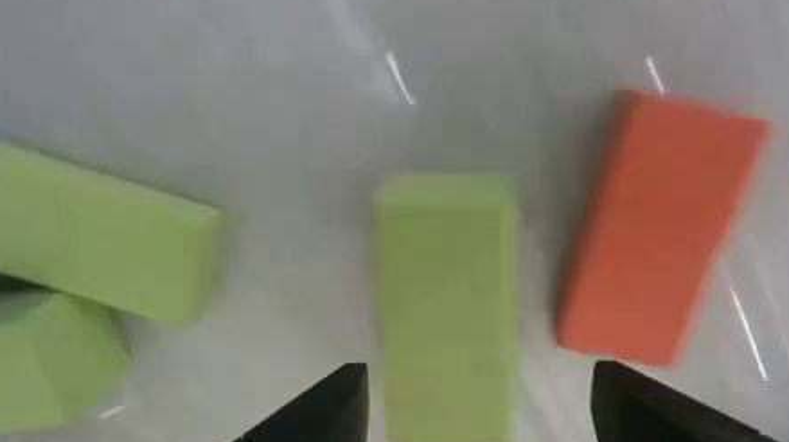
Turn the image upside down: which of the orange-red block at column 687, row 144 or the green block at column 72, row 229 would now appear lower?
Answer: The orange-red block.
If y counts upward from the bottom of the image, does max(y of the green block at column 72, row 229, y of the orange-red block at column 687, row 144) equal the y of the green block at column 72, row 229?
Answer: No.
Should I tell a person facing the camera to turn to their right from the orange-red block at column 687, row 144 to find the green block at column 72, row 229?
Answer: Yes.
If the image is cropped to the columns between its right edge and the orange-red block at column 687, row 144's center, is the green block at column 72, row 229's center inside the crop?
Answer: No.
